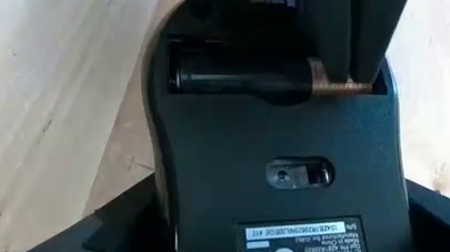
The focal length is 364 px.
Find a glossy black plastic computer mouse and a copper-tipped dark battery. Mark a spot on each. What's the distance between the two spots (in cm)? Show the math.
Glossy black plastic computer mouse: at (274, 179), depth ≈ 7.3 cm
Copper-tipped dark battery: at (259, 75), depth ≈ 7.8 cm
Offset in the image plane ≈ 2.2 cm
Depth offset = 7.8 − 7.3 = 0.5 cm
Distance = √(offset in the image plane² + depth offset²) = √(2.2² + 0.5²) = 2.3 cm
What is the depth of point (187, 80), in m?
0.08
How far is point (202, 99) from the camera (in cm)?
7.6
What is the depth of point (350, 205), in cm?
7.2
